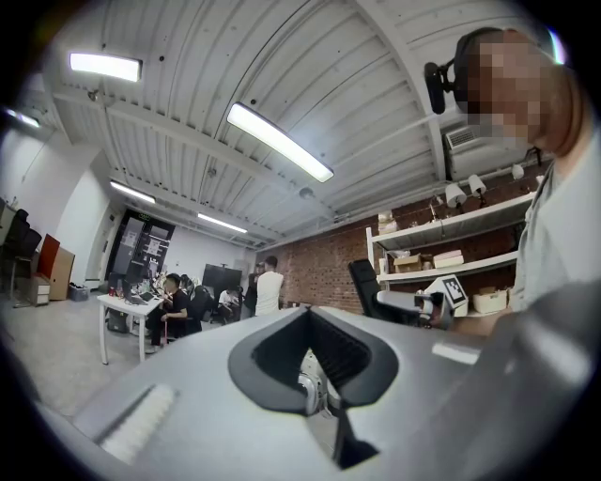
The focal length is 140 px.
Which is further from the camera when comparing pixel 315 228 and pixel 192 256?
pixel 192 256

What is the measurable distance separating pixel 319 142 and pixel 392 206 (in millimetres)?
1499

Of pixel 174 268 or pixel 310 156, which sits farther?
pixel 174 268

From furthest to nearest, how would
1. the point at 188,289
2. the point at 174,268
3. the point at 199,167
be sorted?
the point at 174,268 → the point at 188,289 → the point at 199,167

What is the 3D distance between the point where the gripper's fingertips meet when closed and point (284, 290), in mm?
3652

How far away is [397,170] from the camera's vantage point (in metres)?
1.759

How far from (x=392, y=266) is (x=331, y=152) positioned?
1783mm

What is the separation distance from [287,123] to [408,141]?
147.2cm

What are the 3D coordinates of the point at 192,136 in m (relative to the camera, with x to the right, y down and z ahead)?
(-1.375, -1.270, 1.254)

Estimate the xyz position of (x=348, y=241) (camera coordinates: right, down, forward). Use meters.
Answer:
(0.839, 0.052, 2.595)

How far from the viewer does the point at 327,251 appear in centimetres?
290.0

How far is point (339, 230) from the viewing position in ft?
9.310

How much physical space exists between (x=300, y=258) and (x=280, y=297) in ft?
3.874

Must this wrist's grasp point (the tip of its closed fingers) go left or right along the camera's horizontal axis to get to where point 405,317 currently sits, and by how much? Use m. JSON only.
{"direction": "right", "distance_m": 0.151}

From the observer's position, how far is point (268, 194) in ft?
8.624

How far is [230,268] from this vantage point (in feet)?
14.910

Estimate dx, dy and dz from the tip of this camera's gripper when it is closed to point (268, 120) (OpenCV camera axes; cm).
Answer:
(-32.1, -108.4, 89.2)

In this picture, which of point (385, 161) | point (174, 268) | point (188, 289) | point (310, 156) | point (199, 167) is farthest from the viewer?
point (174, 268)

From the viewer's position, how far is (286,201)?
280.3 cm

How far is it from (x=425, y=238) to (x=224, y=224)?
11.949 feet

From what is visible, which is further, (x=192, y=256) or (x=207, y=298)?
(x=192, y=256)

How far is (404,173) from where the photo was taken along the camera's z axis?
1771 mm

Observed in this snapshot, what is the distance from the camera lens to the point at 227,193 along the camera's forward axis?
2.641m

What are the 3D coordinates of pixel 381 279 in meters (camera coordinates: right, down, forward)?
(0.793, 0.414, 1.320)

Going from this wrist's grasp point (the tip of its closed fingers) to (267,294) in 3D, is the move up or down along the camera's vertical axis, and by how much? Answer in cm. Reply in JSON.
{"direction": "down", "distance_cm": 70.8}

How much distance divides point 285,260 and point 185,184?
2.999 m

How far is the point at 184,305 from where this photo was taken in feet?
5.179
